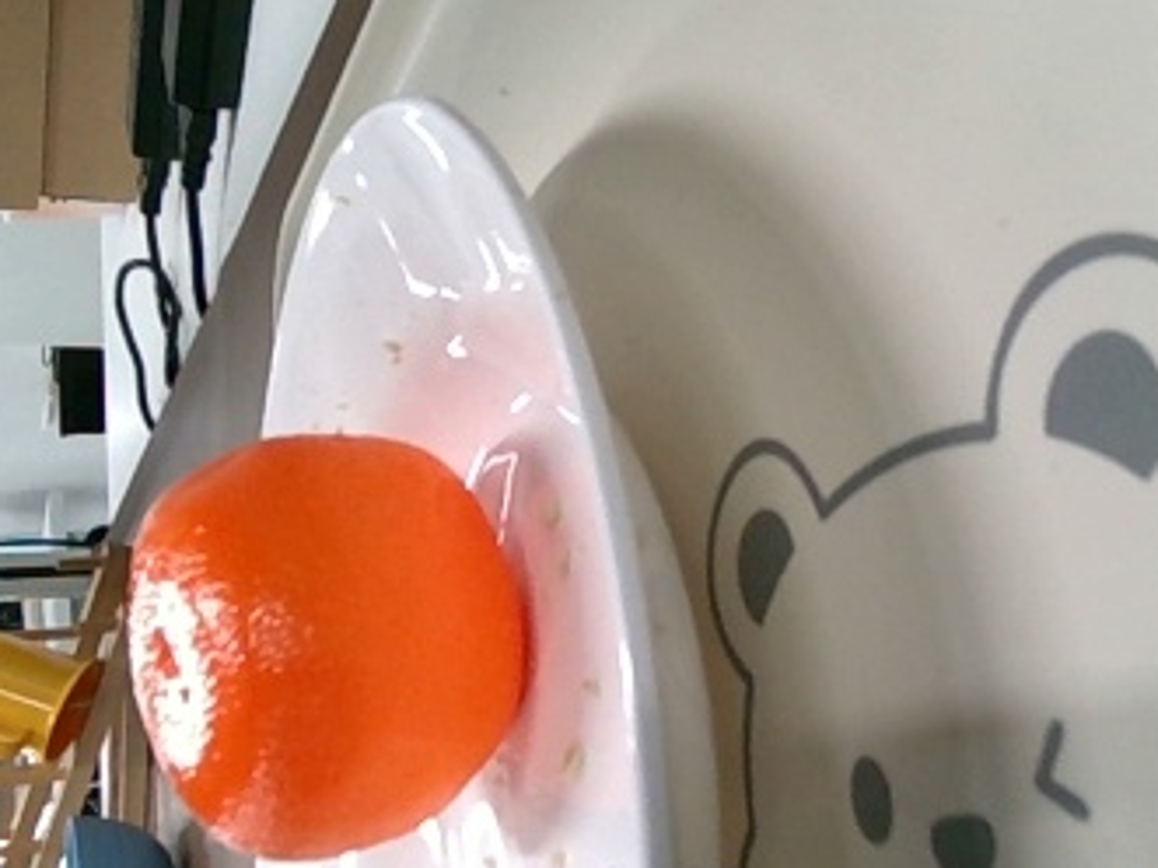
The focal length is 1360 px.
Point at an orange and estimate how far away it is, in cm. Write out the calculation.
Location: (323, 610)
Edge pixels: (260, 441), (390, 833)
Size in the image = √((390 − 260)² + (833 − 441)²) = 413 px
Physical size ≈ 7.3 cm
Depth = focal length × physical size / size in the image = 1360 × 7.3 / 413 = 24.0 cm
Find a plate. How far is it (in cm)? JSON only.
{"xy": [425, 330], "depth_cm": 26.0}
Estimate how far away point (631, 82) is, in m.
0.23
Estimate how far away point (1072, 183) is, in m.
0.14
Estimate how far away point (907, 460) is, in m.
0.16
